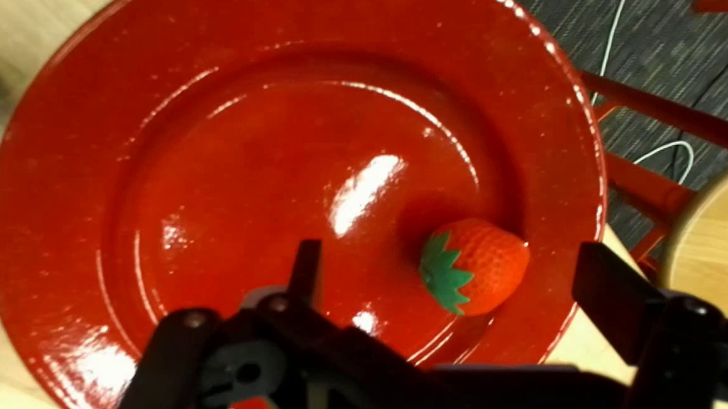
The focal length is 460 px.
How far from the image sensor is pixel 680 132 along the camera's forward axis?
1.349 meters

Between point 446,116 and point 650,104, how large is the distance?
100.5cm

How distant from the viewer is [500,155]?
206mm

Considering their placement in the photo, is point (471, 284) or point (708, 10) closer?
point (471, 284)

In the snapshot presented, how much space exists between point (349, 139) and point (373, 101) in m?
0.019

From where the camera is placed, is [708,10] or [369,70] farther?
[708,10]

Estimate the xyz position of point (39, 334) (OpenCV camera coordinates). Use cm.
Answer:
(-12.8, 5.1, 18.2)

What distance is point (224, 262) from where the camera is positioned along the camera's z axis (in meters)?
0.208

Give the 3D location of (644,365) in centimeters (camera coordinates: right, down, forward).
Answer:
(5.3, 3.0, 8.7)

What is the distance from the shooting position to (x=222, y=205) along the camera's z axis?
0.197m

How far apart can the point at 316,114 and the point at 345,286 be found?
0.281 feet

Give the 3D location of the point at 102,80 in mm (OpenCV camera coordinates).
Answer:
(-89, -42, 157)

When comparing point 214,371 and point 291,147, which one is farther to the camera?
point 291,147

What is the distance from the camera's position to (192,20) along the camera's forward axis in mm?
156

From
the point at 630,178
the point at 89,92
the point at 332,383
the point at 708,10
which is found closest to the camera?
the point at 332,383

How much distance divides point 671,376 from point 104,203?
184 millimetres

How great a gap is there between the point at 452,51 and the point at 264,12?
0.071 meters

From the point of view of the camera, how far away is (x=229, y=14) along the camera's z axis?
0.158 metres

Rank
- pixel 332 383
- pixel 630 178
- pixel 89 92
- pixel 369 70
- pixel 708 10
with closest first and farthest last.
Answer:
pixel 332 383 → pixel 89 92 → pixel 369 70 → pixel 630 178 → pixel 708 10

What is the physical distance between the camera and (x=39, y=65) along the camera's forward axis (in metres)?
0.167

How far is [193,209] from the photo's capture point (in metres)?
0.195

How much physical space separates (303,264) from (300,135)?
0.240 ft

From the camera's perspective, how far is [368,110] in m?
0.193
